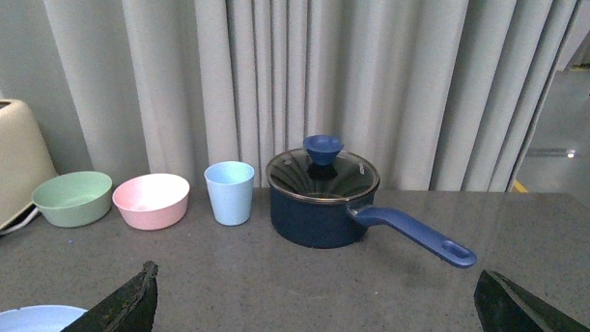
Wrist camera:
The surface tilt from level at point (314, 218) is 85°.
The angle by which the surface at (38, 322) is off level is 50°.
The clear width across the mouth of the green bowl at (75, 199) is 4.3 inches.
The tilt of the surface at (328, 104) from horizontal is 87°.
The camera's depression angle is 24°.
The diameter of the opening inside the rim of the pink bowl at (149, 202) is 4.3 inches.
